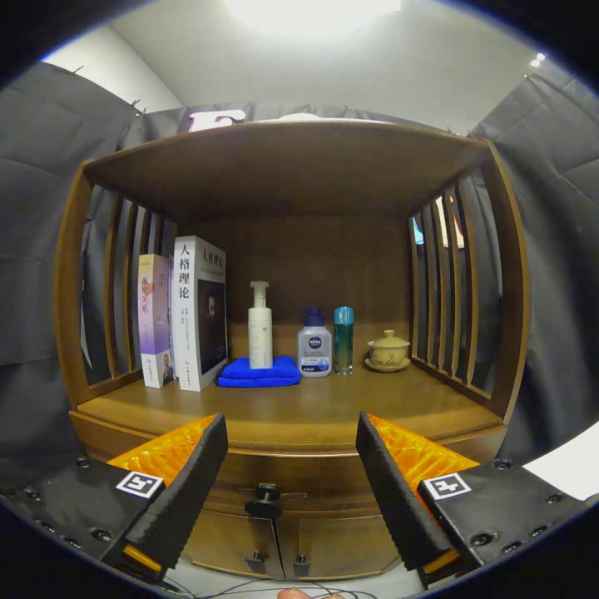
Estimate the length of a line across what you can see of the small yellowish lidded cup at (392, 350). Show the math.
True span ≈ 7.9 cm
Edges: (367, 353), (408, 349)
Span in the image = √((408 - 367)² + (353 - 349)²) = 41 px
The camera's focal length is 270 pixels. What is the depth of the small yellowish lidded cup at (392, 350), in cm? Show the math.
Distance from the camera = focal length · true span / span in the image = 270 · 7.9 / 41 = 52.0 cm
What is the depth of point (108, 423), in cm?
24.3
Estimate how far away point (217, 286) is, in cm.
49.2
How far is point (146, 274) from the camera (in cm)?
37.4
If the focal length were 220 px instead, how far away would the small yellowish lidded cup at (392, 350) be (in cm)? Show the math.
Distance from the camera = focal length · true span / span in the image = 220 · 7.9 / 41 = 42.4 cm
